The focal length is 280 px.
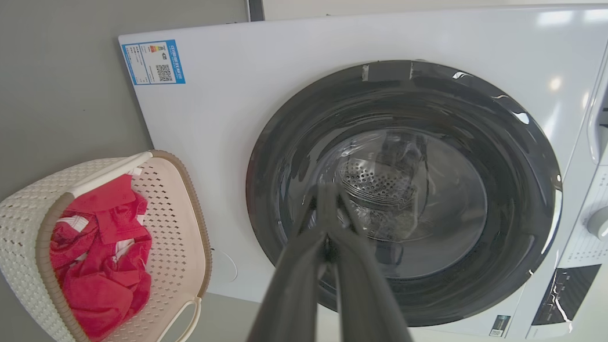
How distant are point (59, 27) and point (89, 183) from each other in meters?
0.248

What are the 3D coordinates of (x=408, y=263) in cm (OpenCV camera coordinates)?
(19.5, 17.4, 51.9)

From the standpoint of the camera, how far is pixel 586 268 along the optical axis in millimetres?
452

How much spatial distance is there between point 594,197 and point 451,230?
22.3 cm

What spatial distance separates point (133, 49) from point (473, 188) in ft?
1.894

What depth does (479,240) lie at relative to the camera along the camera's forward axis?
43.3cm

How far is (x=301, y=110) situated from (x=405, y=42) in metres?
0.167

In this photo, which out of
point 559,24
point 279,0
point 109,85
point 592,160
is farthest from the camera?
point 279,0

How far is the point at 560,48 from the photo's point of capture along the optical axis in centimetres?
31.7

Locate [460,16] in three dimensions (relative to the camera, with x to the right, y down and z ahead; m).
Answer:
(0.194, -0.192, 0.334)

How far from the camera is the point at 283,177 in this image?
18.97 inches

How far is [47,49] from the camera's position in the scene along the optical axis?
1.301ft

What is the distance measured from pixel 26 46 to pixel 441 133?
555 millimetres

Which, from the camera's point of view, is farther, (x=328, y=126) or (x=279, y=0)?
(x=279, y=0)

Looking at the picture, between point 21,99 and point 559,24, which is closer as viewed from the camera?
point 559,24

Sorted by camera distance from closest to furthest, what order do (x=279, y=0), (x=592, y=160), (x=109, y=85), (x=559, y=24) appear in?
(x=559, y=24) < (x=592, y=160) < (x=109, y=85) < (x=279, y=0)

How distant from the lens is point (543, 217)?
37.4 cm

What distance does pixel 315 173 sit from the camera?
484 millimetres

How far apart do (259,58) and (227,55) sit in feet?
0.163

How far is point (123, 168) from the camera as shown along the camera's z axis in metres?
0.357

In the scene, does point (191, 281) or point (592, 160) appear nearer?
point (592, 160)

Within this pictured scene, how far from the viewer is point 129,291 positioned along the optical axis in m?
0.469

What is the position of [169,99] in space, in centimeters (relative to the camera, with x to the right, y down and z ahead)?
(-22.5, -12.0, 49.8)
